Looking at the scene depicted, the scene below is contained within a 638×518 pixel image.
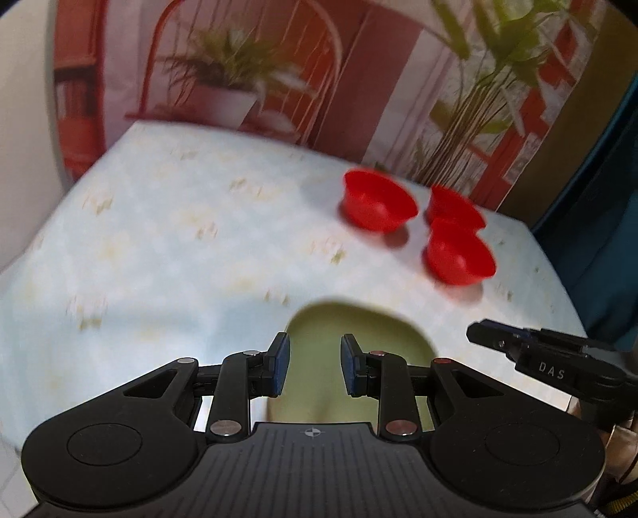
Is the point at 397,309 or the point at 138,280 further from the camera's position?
the point at 397,309

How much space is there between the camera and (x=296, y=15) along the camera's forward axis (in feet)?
1.26

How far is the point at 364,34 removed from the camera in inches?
15.96

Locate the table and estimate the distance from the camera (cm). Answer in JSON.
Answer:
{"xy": [160, 239], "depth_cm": 29.1}

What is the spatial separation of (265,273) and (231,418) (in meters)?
0.24

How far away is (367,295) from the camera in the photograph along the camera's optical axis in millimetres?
321

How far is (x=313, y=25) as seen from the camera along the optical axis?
0.40 metres

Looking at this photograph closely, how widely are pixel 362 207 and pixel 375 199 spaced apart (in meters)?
0.08

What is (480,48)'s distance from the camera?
0.38 m

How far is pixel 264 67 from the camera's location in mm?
467

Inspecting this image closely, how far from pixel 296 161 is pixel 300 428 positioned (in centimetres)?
45.9

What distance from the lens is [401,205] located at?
1.350ft

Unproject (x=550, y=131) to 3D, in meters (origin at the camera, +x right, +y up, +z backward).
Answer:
(0.539, 0.311, -0.463)

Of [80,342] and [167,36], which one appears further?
[167,36]

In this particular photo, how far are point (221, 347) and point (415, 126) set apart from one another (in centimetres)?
54.1

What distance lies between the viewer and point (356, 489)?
0.04 meters

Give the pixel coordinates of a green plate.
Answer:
[359, 331]

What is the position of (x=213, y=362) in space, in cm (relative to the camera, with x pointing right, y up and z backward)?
(-8.2, -7.6, -22.7)

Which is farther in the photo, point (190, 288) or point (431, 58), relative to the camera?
point (431, 58)
